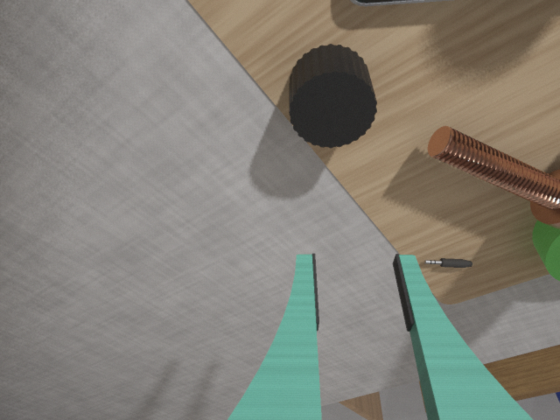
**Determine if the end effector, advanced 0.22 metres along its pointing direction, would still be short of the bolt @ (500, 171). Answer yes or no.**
No

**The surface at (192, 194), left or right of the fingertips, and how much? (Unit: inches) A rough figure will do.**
Left by 4 inches

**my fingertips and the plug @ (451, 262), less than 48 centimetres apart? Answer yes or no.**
Yes

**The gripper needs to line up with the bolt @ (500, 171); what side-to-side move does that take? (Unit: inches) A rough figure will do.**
Right by 4 inches

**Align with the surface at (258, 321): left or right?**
Left

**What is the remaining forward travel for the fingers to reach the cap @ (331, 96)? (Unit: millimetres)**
About 95 millimetres

